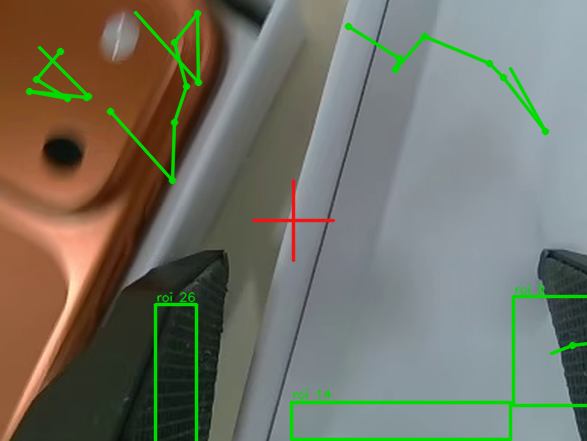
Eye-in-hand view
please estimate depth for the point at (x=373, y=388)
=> 108 millimetres
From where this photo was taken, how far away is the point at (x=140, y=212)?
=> 100 millimetres
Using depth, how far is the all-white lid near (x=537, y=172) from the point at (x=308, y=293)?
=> 48 millimetres
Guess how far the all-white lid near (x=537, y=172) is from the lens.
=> 108 millimetres
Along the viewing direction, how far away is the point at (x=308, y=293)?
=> 112 millimetres
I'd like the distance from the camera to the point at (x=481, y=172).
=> 109 millimetres
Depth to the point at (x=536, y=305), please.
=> 105 millimetres
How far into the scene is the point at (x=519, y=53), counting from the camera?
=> 110 millimetres
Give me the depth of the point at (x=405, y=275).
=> 109 millimetres
